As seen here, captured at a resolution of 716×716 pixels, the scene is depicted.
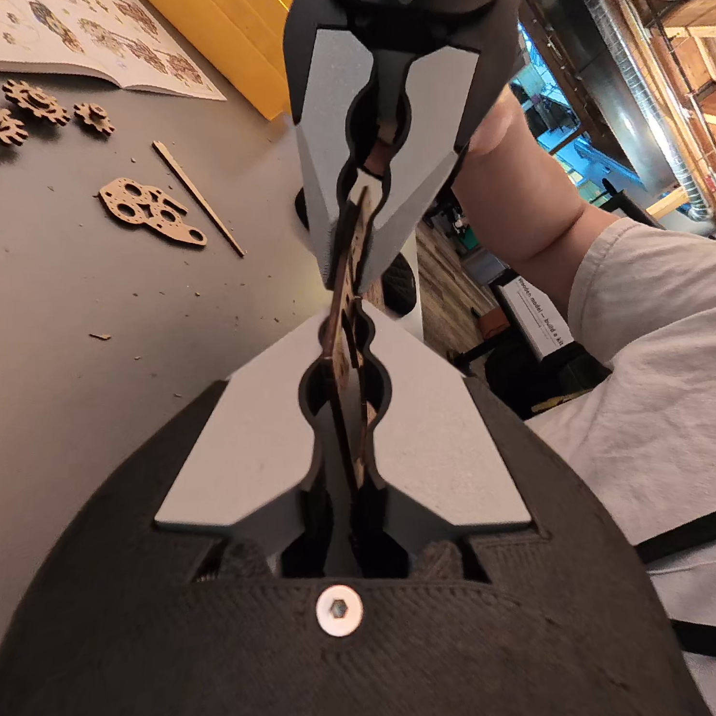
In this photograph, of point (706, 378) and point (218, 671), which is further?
point (706, 378)

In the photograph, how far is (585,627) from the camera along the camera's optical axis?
5.4 cm

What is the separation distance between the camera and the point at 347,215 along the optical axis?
148mm

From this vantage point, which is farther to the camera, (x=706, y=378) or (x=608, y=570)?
(x=706, y=378)

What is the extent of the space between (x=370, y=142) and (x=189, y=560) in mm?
185

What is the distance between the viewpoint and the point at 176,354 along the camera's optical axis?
0.653ft

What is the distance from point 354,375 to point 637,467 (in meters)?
0.220

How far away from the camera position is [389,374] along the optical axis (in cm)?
9.8

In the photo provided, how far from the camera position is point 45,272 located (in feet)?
0.559

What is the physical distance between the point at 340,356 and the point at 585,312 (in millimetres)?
371

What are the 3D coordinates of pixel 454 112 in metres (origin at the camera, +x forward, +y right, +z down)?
(0.144, 0.036, -0.094)

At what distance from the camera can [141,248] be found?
21.8 centimetres

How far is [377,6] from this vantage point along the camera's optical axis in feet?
0.478

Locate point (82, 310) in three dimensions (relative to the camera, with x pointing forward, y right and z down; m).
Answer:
(0.175, -0.127, -0.022)

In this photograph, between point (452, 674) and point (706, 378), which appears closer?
point (452, 674)

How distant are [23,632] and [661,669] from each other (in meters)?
0.082

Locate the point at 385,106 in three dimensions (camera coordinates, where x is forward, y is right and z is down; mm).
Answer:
(179, 13, -120)

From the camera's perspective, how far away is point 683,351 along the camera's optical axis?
1.000ft

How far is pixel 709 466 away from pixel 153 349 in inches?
13.98

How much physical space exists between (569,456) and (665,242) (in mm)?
215

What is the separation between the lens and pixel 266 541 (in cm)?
7.0
